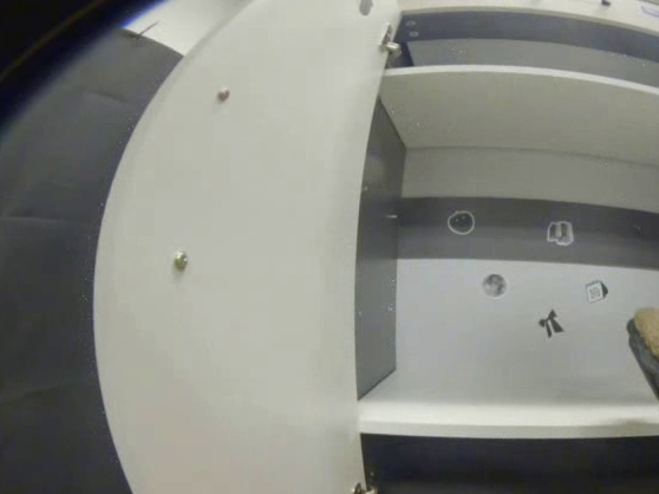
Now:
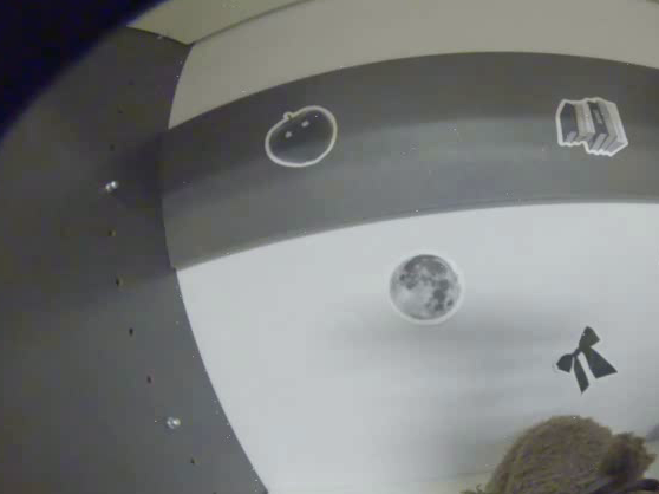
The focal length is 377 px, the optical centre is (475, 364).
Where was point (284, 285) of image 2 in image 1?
[324, 305]
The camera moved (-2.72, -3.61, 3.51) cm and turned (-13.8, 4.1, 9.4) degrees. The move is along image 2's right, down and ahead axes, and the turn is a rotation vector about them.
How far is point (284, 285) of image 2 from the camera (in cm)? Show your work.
Same point in image 1: (324, 305)
Lens distortion: too large to triangulate
Depth by eye ≈ 20.9 cm
